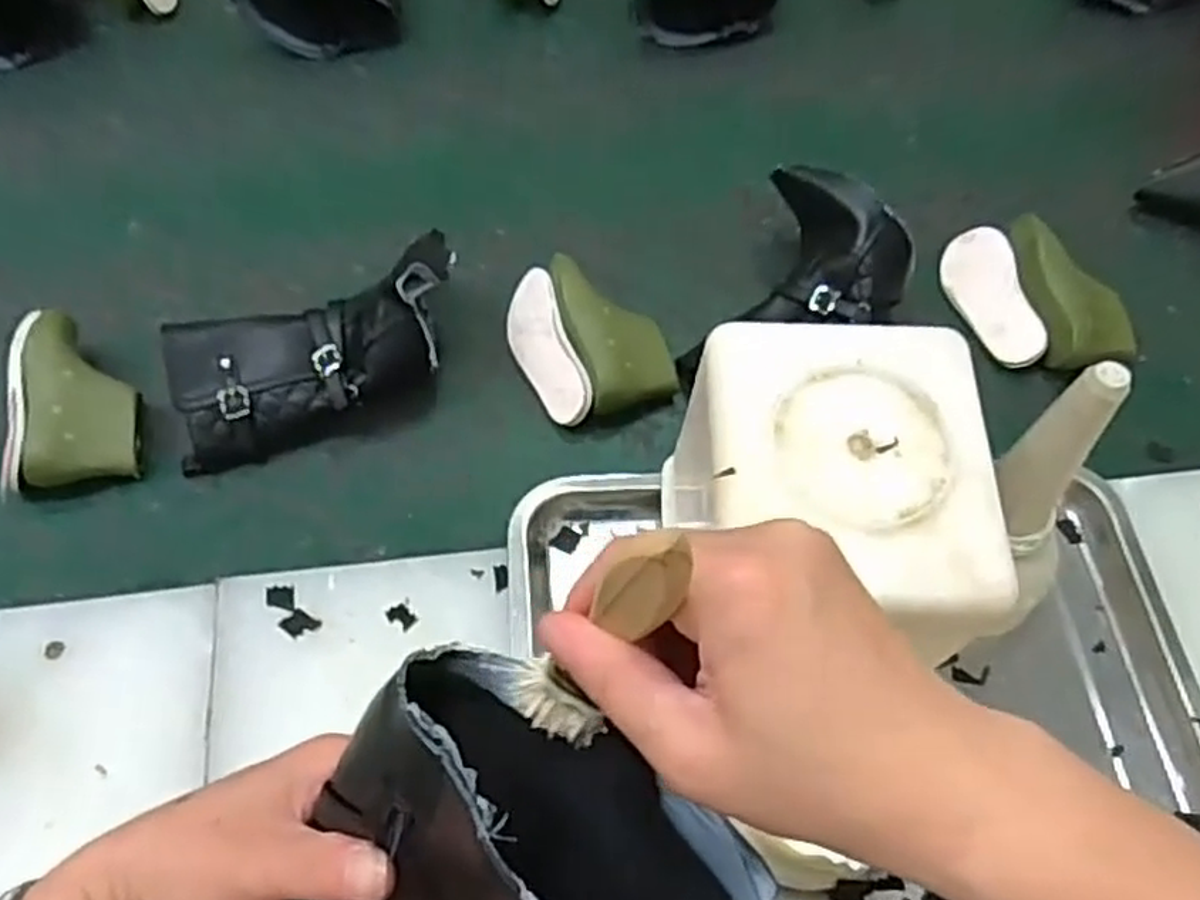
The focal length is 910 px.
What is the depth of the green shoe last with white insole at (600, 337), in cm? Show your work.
Endpoints: (556, 253), (645, 405)
Actual size ≈ 13.3 cm
Size in pixels = √((645 - 556)² + (405 - 253)²) = 176 px
Depth = focal length · actual size / size in pixels = 910 · 13.3 / 176 = 68.8 cm
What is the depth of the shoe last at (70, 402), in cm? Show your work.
Endpoints: (57, 310), (57, 488)
Actual size ≈ 12.8 cm
Size in pixels = 488 - 310 = 178 px
Depth = focal length · actual size / size in pixels = 910 · 12.8 / 178 = 65.4 cm
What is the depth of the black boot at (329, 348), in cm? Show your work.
Endpoints: (165, 364), (454, 261)
Actual size ≈ 21.8 cm
Size in pixels = √((454 - 165)² + (364 - 261)²) = 307 px
Depth = focal length · actual size / size in pixels = 910 · 21.8 / 307 = 64.6 cm
